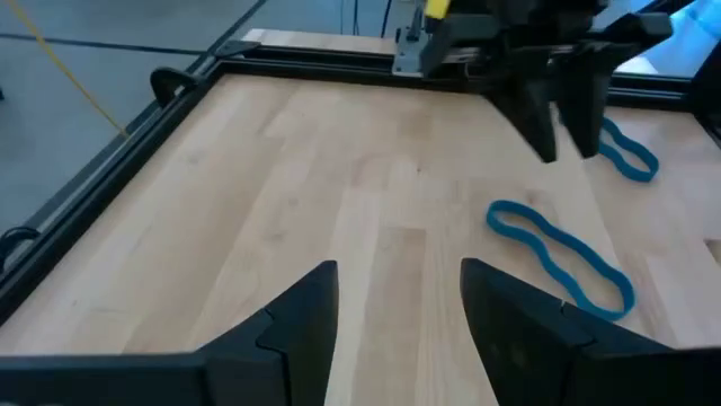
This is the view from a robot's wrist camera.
The camera depth at the point at (x=56, y=341) is 0.293 meters.
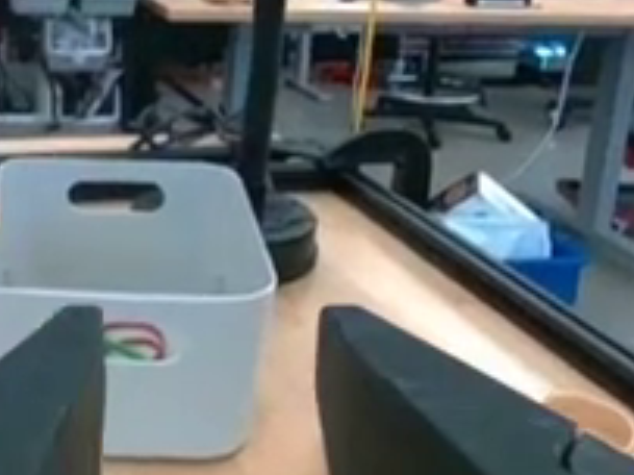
The camera depth at the point at (x=101, y=185) is 0.603 meters.
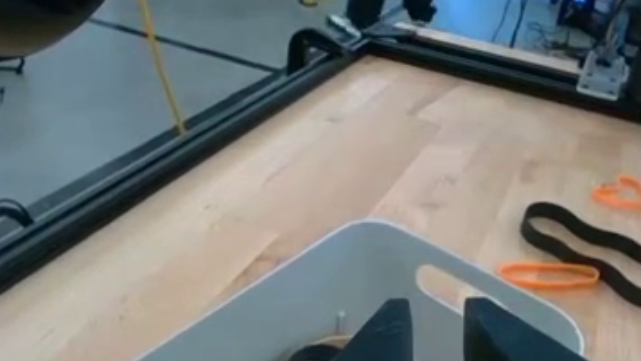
The camera depth at the point at (x=462, y=157) is 0.565 meters.
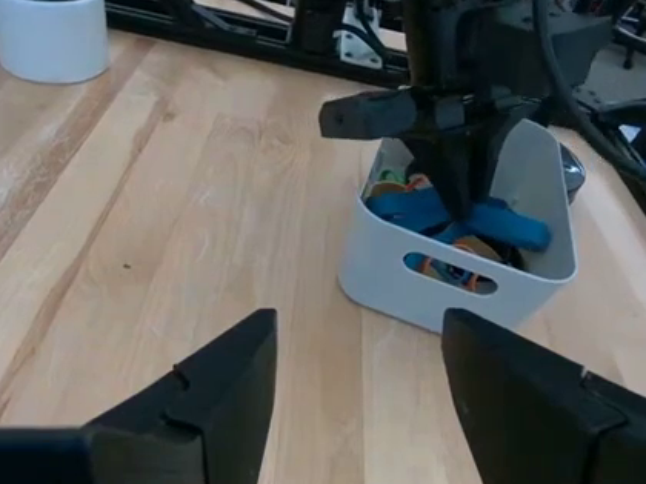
The camera depth at the point at (x=19, y=128) is 0.397 meters.
